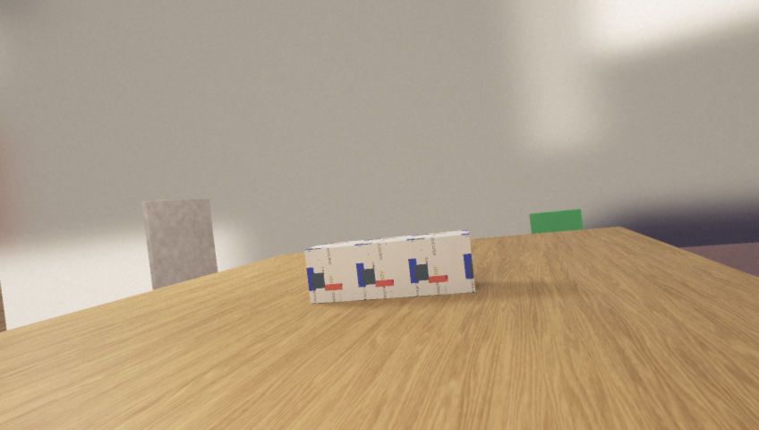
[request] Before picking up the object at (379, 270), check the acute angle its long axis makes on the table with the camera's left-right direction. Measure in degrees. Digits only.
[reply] 11
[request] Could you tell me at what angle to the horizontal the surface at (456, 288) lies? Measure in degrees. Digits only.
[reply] 90
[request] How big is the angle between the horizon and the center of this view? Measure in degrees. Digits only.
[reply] 1
